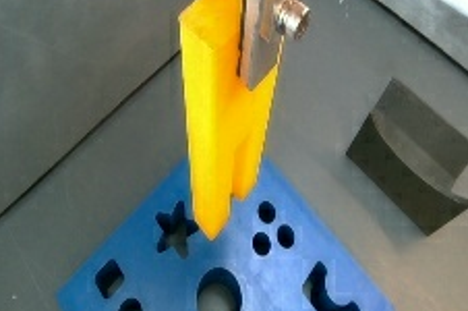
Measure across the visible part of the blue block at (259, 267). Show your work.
True size ≈ 27.0 cm
Edge pixels: (83, 267), (359, 267)
Size in the image = 359 - 83 = 276 px
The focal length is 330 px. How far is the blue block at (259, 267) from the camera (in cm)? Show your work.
Distance from the camera = focal length × true size / size in the image = 330 × 27.0 / 276 = 32.3 cm
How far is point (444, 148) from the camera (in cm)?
41.7
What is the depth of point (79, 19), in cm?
38.6
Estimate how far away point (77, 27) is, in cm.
38.6
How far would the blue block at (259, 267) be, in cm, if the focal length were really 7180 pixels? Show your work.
Distance from the camera = focal length × true size / size in the image = 7180 × 27.0 / 276 = 702.4 cm
